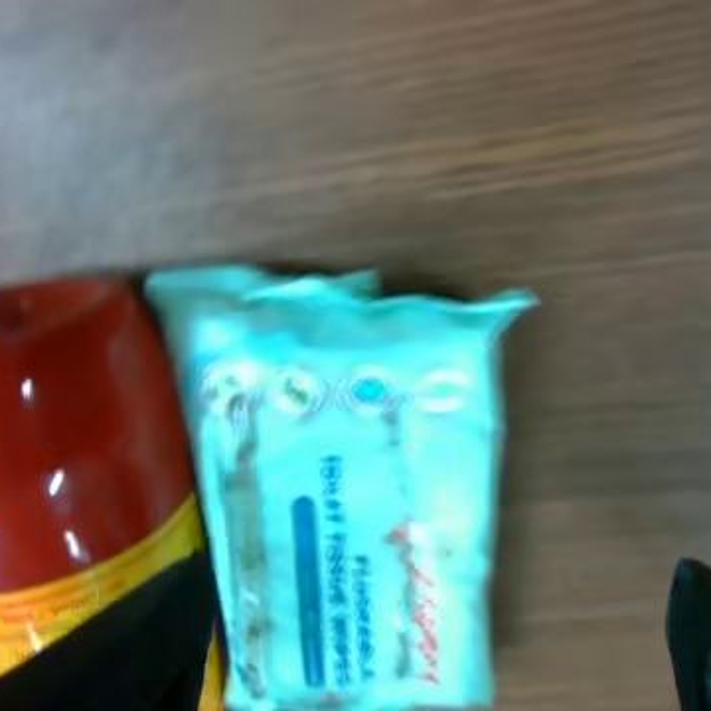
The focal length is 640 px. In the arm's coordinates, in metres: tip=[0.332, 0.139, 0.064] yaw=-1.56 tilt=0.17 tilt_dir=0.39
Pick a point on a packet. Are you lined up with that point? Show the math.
Packet: pixel (338, 382)
Going straight down, the gripper lands at: (455, 451)
Gap right in the image ≈ -0.024 m
Gap up in the image ≈ 0.017 m
Image right, in the arm's axes = (cos(yaw), sin(yaw)) = (cos(-1.56), sin(-1.56)) = (0.011, -1.000)
Image up, in the arm's axes = (-sin(yaw), cos(yaw)) = (1.000, 0.011)
Move = gap right × image right + gap up × image up = -0.024 × (0.011, -1.000) + 0.017 × (1.000, 0.011) = (0.017, 0.024) m
Goal = tip + move = (0.332, 0.139) + (0.017, 0.024) = (0.349, 0.163) m
Distance to move = √(0.017² + 0.024²) = 0.029 m
Lined up (within 0.02 m)? 0.029 ≥ 0.02, so no
